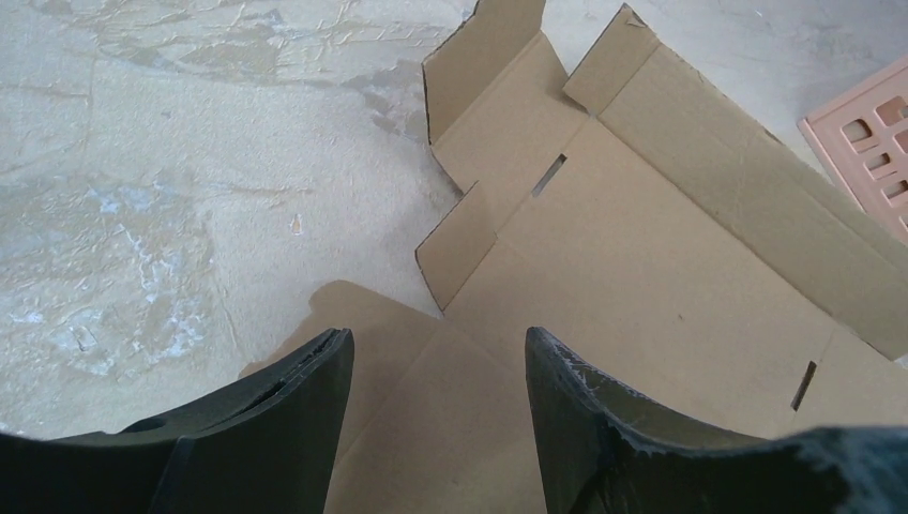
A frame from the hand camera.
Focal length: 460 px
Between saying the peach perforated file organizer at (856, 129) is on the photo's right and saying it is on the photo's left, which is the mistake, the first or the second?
the second

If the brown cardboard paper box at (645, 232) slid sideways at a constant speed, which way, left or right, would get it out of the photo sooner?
right

